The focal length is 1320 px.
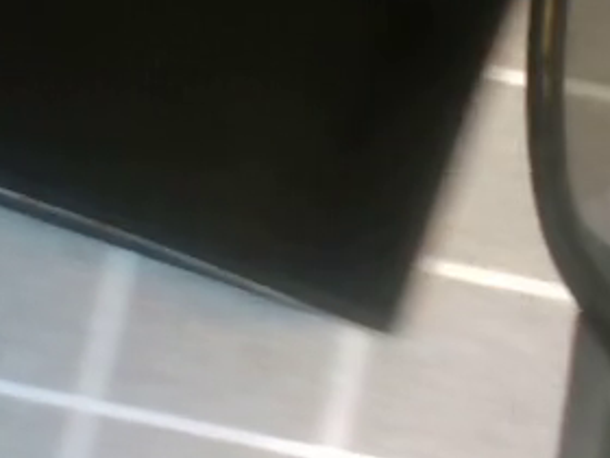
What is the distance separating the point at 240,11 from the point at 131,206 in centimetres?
3.8

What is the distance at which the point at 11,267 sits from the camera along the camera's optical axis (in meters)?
0.259

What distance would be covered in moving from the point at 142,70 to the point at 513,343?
0.089 m

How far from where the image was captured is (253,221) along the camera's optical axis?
22.3 cm

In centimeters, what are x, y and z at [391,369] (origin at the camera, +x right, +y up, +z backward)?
(1.6, -2.7, -25.7)

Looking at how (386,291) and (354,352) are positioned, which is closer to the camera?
(386,291)

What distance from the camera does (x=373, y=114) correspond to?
224 millimetres

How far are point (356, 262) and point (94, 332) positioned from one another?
63 mm

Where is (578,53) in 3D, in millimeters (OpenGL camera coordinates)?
(52, 34, -259)

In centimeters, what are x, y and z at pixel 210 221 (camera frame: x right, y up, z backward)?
(-1.6, 0.1, -22.3)

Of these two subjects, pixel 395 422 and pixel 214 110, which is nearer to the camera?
pixel 214 110

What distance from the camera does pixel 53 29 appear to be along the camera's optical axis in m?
0.225

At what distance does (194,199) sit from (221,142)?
0.035 ft

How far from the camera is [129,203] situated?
224mm

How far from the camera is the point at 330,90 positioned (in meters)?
0.224

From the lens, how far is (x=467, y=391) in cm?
25.7

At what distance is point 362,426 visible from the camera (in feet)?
0.843

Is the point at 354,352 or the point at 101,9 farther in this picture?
the point at 354,352

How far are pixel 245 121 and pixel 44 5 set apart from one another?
1.60 inches

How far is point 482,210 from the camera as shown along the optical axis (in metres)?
0.259

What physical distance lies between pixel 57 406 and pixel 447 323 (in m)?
0.077
